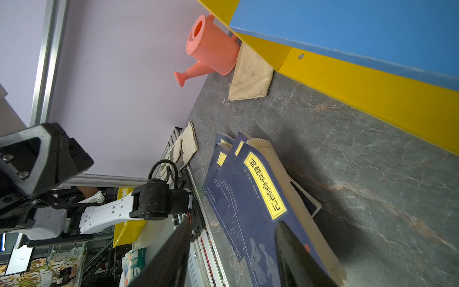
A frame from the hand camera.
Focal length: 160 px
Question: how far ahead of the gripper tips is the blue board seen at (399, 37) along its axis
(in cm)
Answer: 4.1cm

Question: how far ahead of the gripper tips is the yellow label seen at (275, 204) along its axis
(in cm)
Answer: 9.8cm

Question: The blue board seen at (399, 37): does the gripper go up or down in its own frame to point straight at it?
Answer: up

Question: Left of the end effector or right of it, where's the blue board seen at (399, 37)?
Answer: right

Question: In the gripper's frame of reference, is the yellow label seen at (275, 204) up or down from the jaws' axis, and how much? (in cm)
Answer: down 9.0cm

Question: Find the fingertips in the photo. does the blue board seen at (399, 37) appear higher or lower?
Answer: higher

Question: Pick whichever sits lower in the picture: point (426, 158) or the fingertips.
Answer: the fingertips

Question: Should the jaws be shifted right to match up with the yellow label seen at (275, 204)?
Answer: yes

